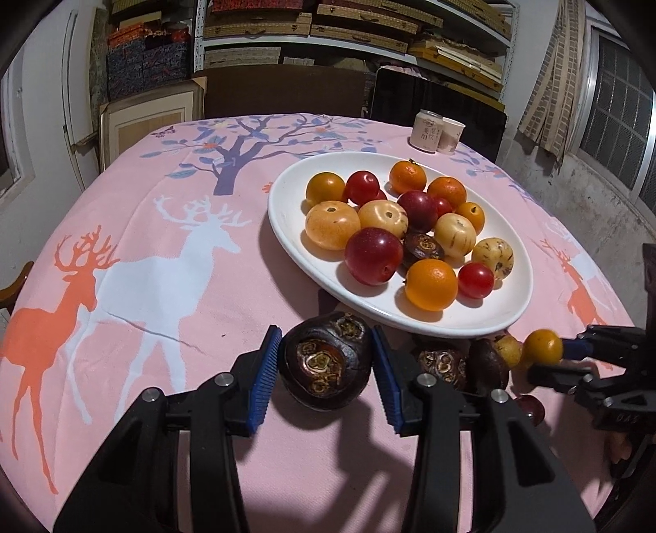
Prompt: Does the gap between the lens and pixel (361, 347) exceed 0.26 meters? True or false?
Response: False.

Prompt: How far away does pixel (370, 159) sit from the point where this was shot? No need to be exact.
Response: Around 0.30 meters.

Prompt: If I'm looking through this camera, how far away is pixel (293, 354)? No need to be exact.
Response: Around 0.10 meters.

Prompt: Pixel (290, 62) — depth? No need to be exact.
Response: Around 0.98 meters.

Prompt: Could you estimate how far pixel (260, 317) is from the camera? No need to be exact.
Response: Around 0.16 meters.

Prompt: Tell me the distance from the viewpoint to pixel (535, 242). No need to be exact.
Response: Around 0.28 meters.

Prompt: please estimate depth for pixel (480, 166)
No need to be exact.
Response: Around 0.49 meters.

Prompt: In three-dimensional space, how far apart are pixel (290, 62) and pixel (480, 166)? No need to be exact.
Response: Around 1.12 meters.

